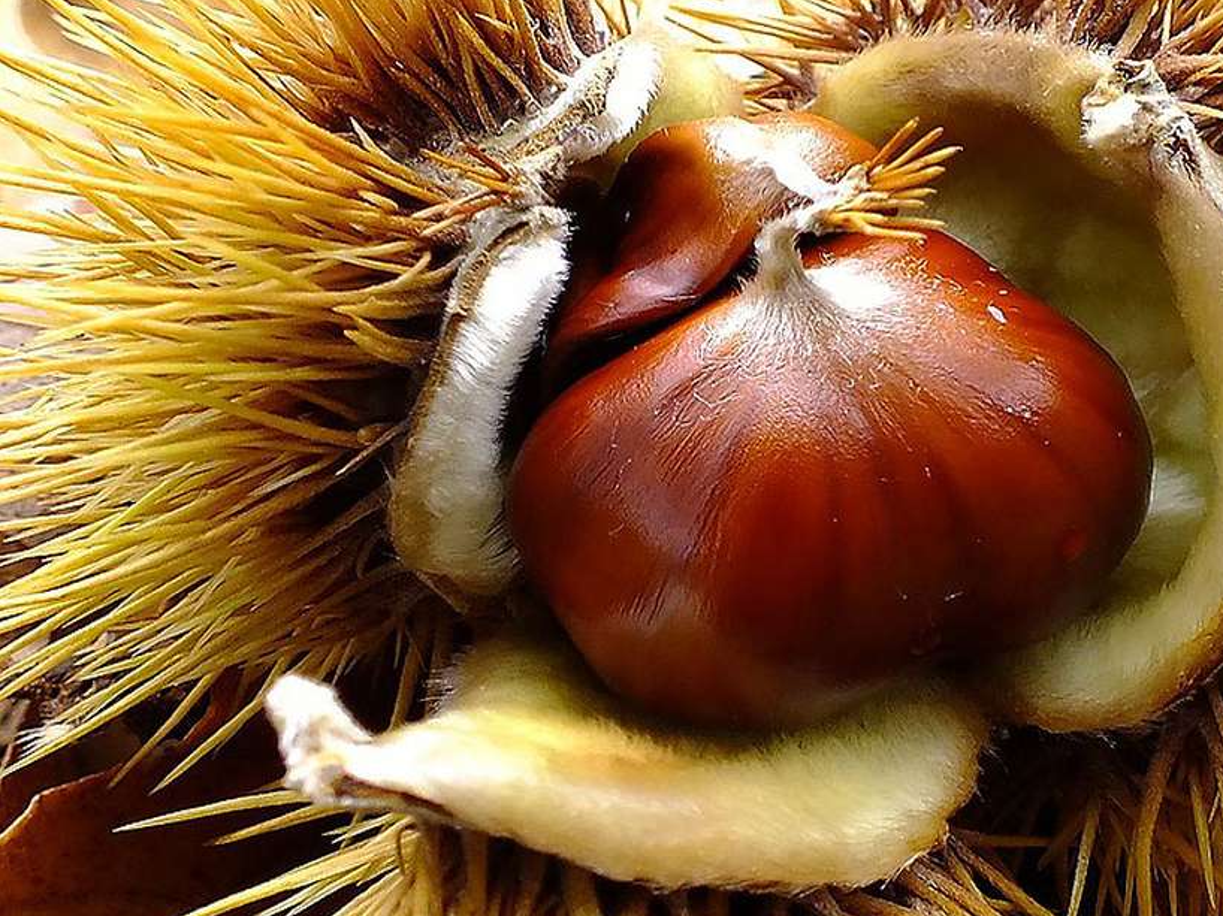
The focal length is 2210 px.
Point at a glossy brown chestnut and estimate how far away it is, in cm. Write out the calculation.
Pixel: (832, 484)
Edges: (527, 565), (1131, 396)
Apparent span = sqrt((1131 - 527)^2 + (565 - 396)^2) = 627 px
Actual span: about 2.8 cm
Distance from the camera = focal length * actual span / apparent span = 2210 * 2.8 / 627 = 9.9 cm
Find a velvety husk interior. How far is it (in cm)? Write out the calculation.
Pixel: (649, 774)
Edges: (280, 737), (960, 801)
Apparent span = sqrt((960 - 280)^2 + (801 - 737)^2) = 683 px
Actual span: about 3.0 cm
Distance from the camera = focal length * actual span / apparent span = 2210 * 3.0 / 683 = 9.7 cm
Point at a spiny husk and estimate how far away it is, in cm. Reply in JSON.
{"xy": [1156, 824], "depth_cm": 10.6}
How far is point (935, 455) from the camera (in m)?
0.099
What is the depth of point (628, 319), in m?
0.104
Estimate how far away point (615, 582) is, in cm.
10.0
